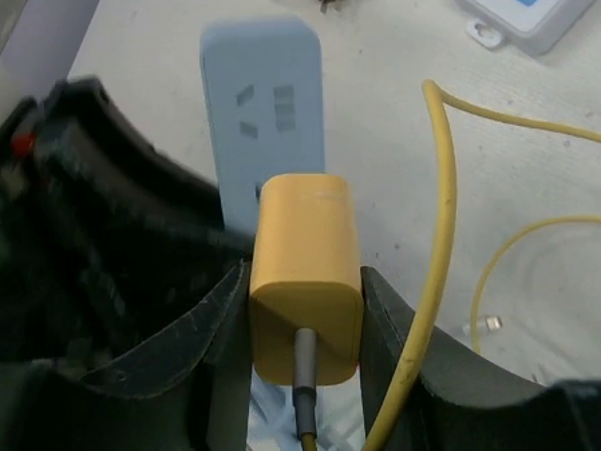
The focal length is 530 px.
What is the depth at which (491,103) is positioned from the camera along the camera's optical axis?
0.313 meters

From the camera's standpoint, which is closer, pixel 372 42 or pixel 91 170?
pixel 91 170

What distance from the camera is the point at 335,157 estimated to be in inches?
14.86

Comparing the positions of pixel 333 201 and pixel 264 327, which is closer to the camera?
pixel 264 327

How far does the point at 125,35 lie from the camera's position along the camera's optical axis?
567 mm

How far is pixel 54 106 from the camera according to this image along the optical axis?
0.199 m

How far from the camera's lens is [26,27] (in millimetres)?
607

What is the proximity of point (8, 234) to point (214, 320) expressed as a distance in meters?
0.109

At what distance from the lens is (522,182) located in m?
0.296

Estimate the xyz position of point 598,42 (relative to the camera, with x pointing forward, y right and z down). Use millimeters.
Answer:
(280, 164, -100)

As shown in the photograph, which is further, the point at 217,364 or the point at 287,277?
the point at 287,277

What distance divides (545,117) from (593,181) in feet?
0.150

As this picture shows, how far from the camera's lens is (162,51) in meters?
0.521

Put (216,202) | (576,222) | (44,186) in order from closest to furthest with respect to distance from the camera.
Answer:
1. (44,186)
2. (216,202)
3. (576,222)

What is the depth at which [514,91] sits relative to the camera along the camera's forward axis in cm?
30.5

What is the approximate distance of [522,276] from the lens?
29.0cm

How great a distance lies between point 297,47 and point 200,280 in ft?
0.308

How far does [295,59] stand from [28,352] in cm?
15.0

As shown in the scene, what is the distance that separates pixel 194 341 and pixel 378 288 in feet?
0.163

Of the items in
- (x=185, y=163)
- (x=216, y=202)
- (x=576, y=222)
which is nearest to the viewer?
(x=216, y=202)

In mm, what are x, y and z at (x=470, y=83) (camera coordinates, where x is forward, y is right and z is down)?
(322, 106, -88)

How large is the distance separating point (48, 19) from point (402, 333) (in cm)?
66.6

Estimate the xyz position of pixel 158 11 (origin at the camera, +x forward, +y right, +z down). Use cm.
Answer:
(53.5, -14.5, -21.9)
